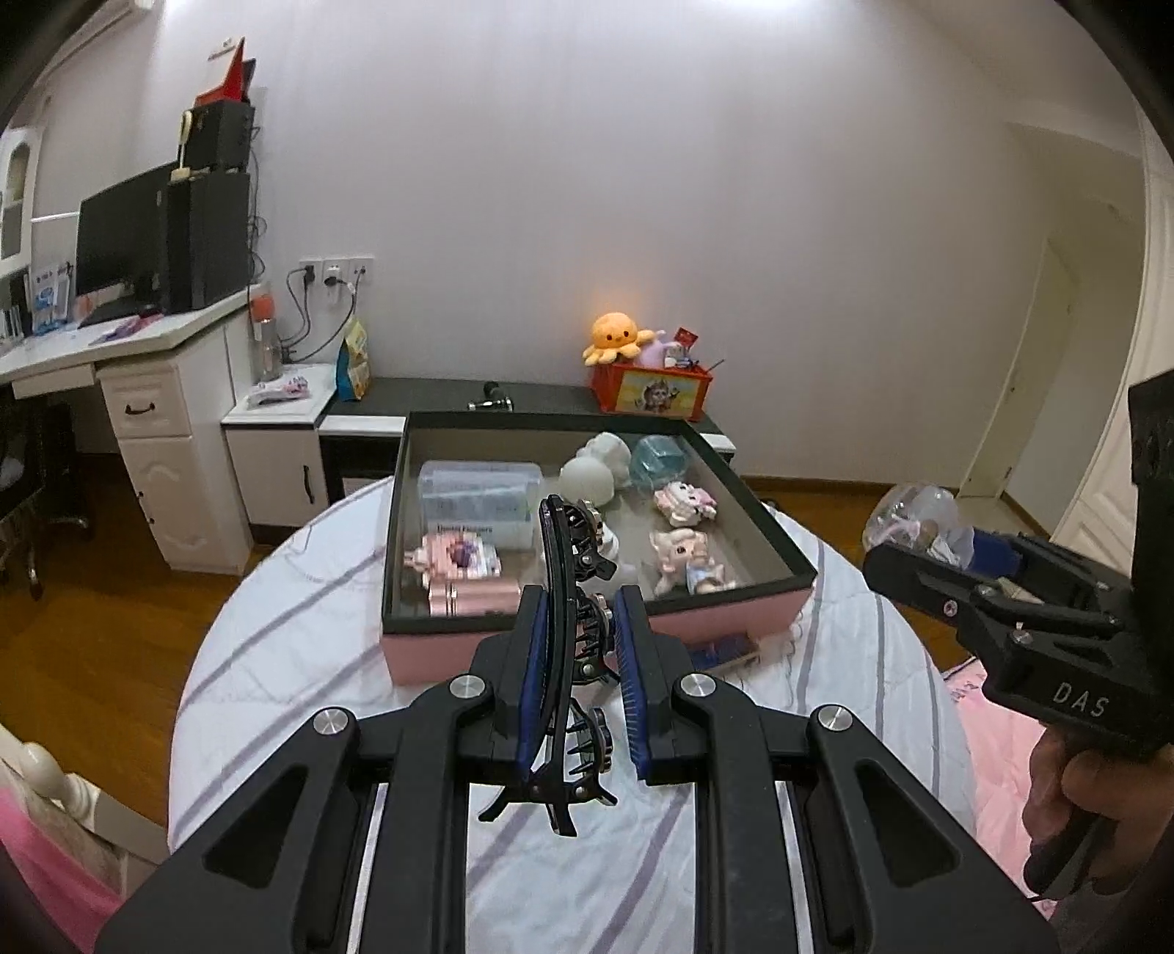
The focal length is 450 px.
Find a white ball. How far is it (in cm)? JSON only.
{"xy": [585, 478], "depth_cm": 37.5}
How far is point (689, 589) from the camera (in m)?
0.291
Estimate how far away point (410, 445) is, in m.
0.383
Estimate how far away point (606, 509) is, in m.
0.401
